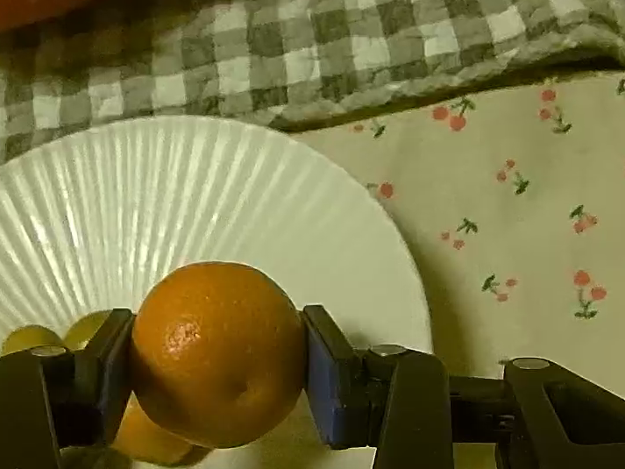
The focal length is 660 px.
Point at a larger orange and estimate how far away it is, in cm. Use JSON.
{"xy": [216, 366], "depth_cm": 11.3}
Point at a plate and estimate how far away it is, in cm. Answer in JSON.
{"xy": [131, 209], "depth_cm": 25.1}
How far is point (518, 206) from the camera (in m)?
0.228
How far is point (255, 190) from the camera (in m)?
0.229
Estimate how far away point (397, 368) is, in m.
0.092
